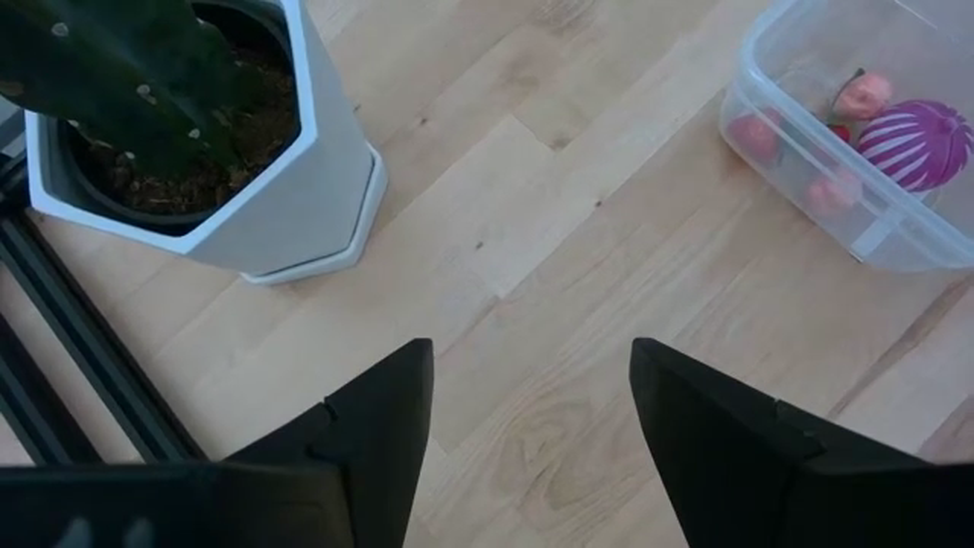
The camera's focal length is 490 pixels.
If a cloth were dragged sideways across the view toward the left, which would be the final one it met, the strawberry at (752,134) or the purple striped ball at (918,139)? The strawberry.
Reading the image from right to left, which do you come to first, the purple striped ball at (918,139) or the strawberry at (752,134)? The purple striped ball.
